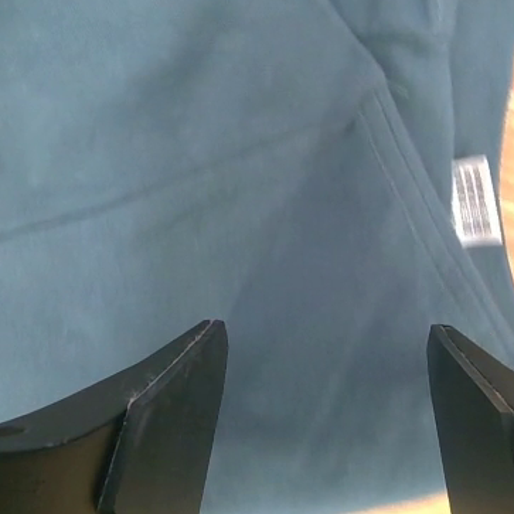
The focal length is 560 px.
I want to add a text label beside the white care tag at (475, 210) on its side away from the gripper. Should it go to the right or left of the white care tag at (475, 210)?
Right.

Is a leftward sweep from the image centre the one that risks meeting the cloth at (150, 132)?
Yes.

